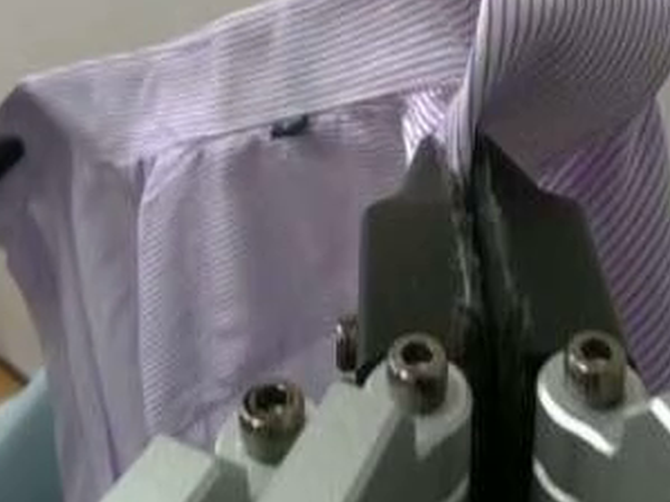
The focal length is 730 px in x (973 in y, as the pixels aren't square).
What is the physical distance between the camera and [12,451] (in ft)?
4.78

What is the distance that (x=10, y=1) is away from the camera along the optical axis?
1968mm

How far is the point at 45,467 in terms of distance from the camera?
1.48 metres

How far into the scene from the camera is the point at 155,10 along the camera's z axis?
146.5 centimetres

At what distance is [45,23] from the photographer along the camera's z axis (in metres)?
1.85
